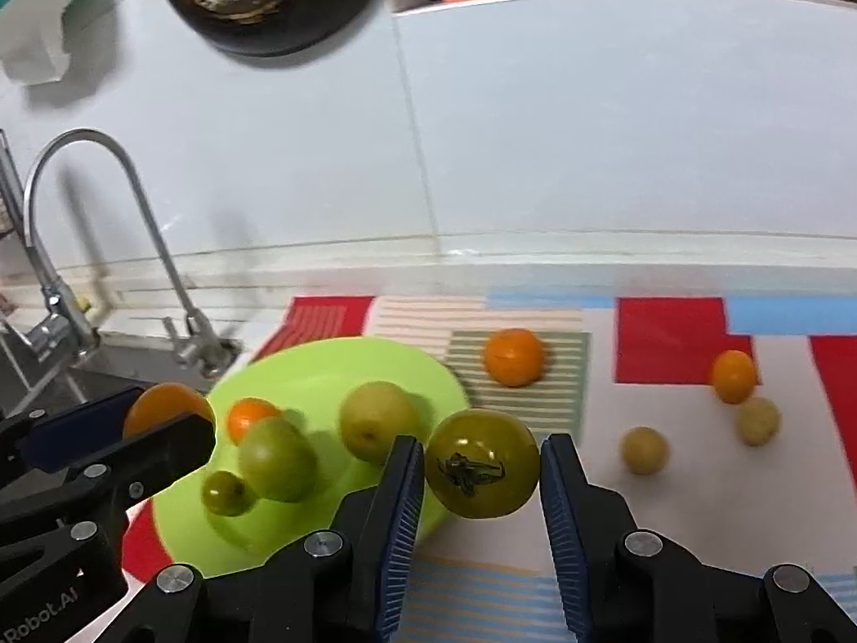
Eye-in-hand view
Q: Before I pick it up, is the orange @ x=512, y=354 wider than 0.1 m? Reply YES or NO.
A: NO
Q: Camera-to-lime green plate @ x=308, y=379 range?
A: 0.362 m
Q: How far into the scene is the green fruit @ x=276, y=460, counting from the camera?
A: 0.258 m
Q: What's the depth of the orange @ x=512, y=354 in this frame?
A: 0.330 m
